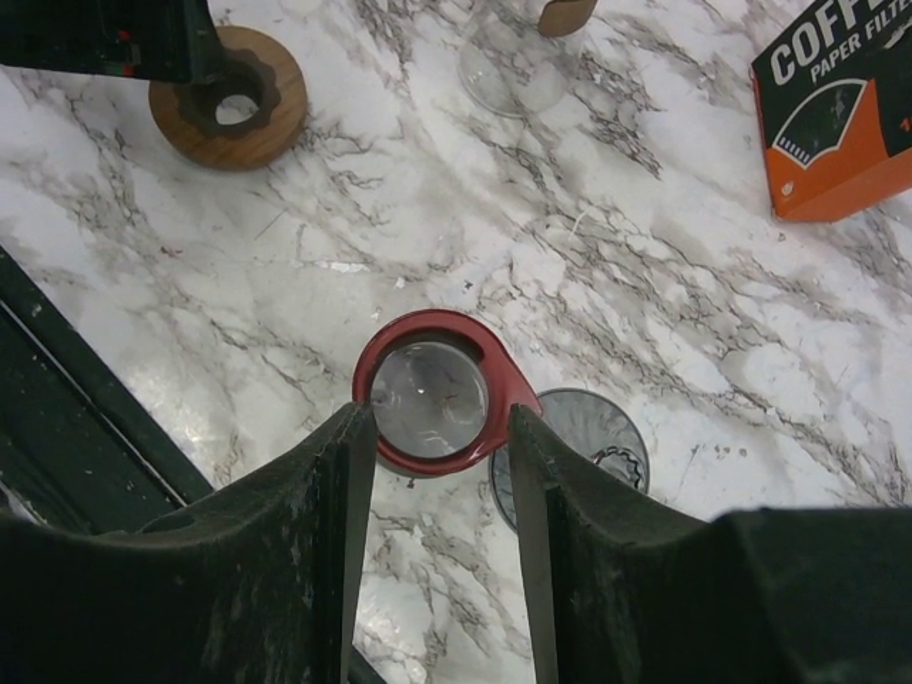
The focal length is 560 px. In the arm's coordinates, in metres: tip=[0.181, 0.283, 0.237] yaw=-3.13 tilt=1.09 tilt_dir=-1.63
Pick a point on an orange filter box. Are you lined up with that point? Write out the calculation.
Orange filter box: at (834, 77)
Where the gripper would land if it went straight down: (423, 437)
Error right in the image ≈ 0.278 m
Error up in the image ≈ 0.236 m
Image right, in the arm's axes = (cos(yaw), sin(yaw)) = (cos(-3.13), sin(-3.13)) = (-1.000, -0.012)
Image up, in the arm's axes = (-sin(yaw), cos(yaw)) = (0.012, -1.000)
Move = error right * image right + error up * image up = 0.278 * (-1.000, -0.012) + 0.236 * (0.012, -1.000) = (-0.275, -0.239) m
New position = tip + move = (0.181, 0.283) + (-0.275, -0.239) = (-0.094, 0.044) m
Length of the move = sqrt((-0.275)^2 + (-0.239)^2) = 0.364 m
Lined up (within 0.02 m)? 0.364 >= 0.02, so no
